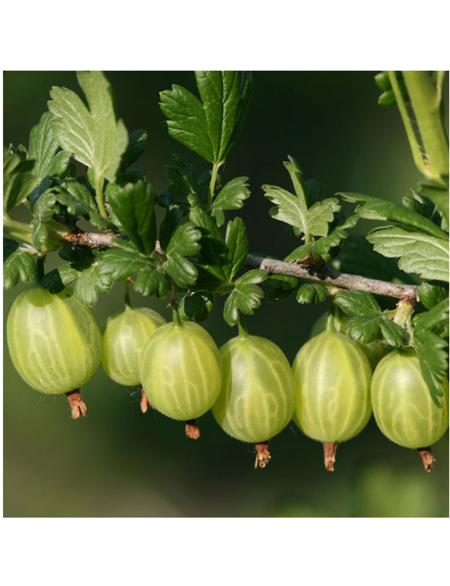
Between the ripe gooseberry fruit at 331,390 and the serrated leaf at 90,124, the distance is 66 mm.
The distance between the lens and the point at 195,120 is 180 mm.
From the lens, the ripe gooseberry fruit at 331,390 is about 178 mm away.
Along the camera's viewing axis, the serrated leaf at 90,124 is 165 mm out.
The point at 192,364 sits 168 mm from the camera.
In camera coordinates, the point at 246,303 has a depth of 164 mm.
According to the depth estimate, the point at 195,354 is 169 mm from the camera.
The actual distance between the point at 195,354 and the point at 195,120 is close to 46 mm.
